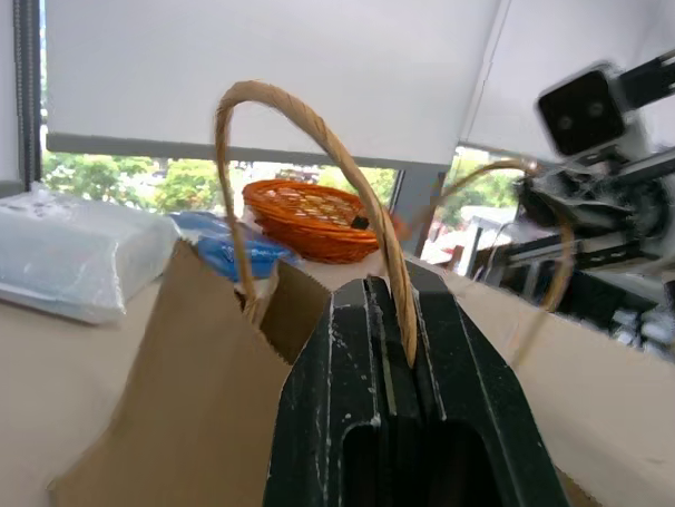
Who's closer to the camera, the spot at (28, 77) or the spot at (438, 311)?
the spot at (438, 311)
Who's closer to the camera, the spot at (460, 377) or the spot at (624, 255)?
the spot at (460, 377)
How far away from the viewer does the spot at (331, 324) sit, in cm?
6.9 centimetres
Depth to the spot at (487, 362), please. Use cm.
6.3 centimetres
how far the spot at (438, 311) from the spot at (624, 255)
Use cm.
18.5 centimetres
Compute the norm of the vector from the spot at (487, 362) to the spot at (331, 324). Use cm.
2.4 centimetres
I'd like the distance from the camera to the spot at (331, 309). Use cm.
7.3 centimetres
